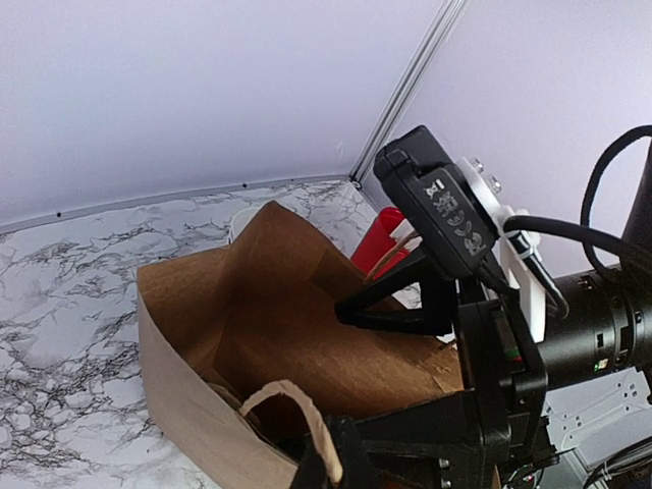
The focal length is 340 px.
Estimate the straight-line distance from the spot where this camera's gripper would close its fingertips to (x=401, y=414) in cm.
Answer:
3.3

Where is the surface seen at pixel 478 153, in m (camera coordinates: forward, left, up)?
(0.693, -0.322, 0.216)

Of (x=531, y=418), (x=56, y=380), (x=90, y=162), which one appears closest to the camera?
(x=531, y=418)

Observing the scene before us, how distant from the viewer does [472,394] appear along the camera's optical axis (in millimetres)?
105

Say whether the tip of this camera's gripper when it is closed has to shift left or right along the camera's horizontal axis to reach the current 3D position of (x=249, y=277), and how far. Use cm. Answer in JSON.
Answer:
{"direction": "left", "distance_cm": 6.5}

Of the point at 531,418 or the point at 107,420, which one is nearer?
the point at 531,418

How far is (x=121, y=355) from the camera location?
405 mm

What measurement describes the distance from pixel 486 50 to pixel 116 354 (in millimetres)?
885

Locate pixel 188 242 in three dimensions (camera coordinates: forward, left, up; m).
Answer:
(0.580, 0.256, 0.014)

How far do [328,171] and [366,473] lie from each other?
34.72 inches

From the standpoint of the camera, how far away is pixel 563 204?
0.568 m

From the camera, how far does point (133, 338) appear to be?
0.427 meters

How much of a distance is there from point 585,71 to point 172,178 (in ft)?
2.754

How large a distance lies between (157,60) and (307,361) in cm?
49.2

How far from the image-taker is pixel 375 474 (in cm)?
6.3

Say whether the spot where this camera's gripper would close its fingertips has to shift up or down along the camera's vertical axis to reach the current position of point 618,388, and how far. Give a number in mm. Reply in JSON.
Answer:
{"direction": "down", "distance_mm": 131}

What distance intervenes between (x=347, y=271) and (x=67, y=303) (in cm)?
45.8

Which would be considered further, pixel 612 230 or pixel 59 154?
pixel 612 230

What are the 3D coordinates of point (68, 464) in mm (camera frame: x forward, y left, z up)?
(279, 323, -261)

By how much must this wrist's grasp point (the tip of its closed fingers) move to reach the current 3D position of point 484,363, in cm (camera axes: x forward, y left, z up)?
(2.0, -5.5, 1.2)

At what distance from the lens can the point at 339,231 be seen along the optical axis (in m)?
0.760

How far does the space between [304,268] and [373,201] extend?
2.464 ft

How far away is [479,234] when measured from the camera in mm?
110

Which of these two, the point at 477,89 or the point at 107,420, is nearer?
the point at 107,420

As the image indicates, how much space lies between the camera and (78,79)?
0.376 m

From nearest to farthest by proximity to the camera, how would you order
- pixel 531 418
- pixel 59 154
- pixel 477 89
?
1. pixel 531 418
2. pixel 59 154
3. pixel 477 89

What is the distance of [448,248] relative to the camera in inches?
4.42
